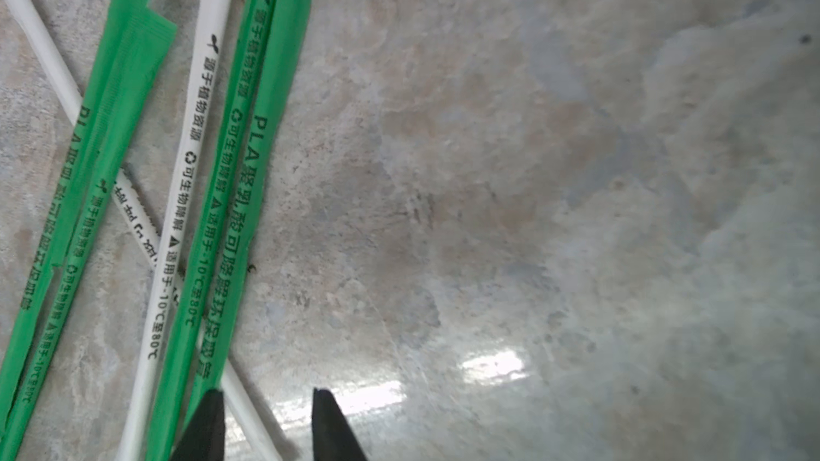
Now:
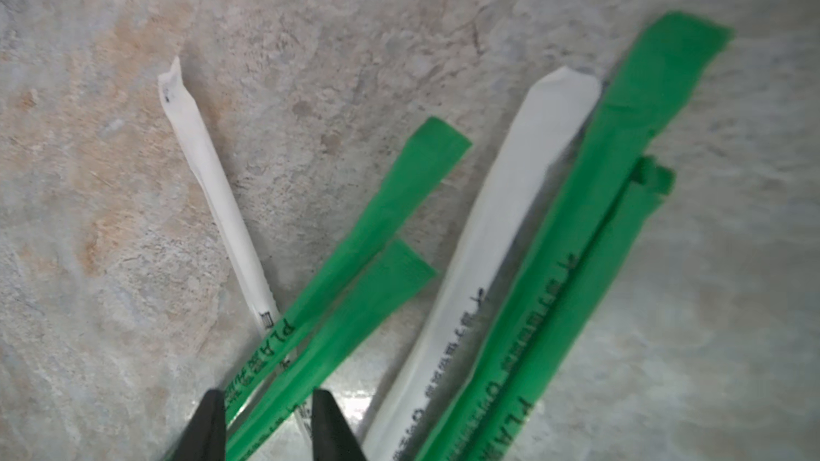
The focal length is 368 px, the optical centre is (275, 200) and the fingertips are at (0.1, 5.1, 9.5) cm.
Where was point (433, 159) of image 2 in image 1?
out of view
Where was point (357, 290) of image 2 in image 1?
[129, 64]
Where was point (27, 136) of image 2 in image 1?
out of view
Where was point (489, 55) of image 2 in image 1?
out of view
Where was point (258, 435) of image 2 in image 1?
[82, 217]
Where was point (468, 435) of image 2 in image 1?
[227, 161]
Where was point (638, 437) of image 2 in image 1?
[361, 139]
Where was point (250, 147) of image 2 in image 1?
out of view
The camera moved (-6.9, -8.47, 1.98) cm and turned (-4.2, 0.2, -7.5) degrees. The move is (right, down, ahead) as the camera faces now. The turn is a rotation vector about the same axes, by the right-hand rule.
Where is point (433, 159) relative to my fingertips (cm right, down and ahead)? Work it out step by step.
In image 1: out of view, so can't triangulate
Depth ~ 9.8 cm
Right of the camera = (x - centre x) * depth / focal length = (433 - 275) * 9.8 / 368 = 4.2 cm
Down from the camera = (y - centre y) * depth / focal length = (159 - 200) * 9.8 / 368 = -1.1 cm
From the fingertips = (right, down, depth) - fingertips = (4.2, -1.1, 9.8) - (0.1, 5.1, 9.5) = (4.1, -6.2, 0.3) cm
Between the fingers? no
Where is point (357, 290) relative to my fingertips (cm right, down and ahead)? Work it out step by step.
In image 1: (129, 64)
Lens distortion: small
Corrected for the turn = (129, 64) rotated by (4.2, -0.2, 7.5) degrees = (144, 13)
Shift in y = 13 - 290 = -277 px
Pixels from centre = 13 - 200 = -187 px
Depth = (focal length * move down - pixels from centre * move ahead) / shift = (368 * (-8.47) - (-187) * 1.98) / (-277) = (-3116.96 - (-370.26)) / (-277) = -2746.7 / (-277) = 9.9 cm
Right of the camera = (x - centre x) * depth / focal length = (357 - 275) * 9.9 / 368 = 2.2 cm
Down from the camera = (y - centre y) * depth / focal length = (290 - 200) * 9.9 / 368 = 2.4 cm
From the fingertips = (right, down, depth) - fingertips = (2.2, 2.4, 9.9) - (0.1, 5.1, 9.5) = (2.1, -2.7, 0.4) cm
Between the fingers? no
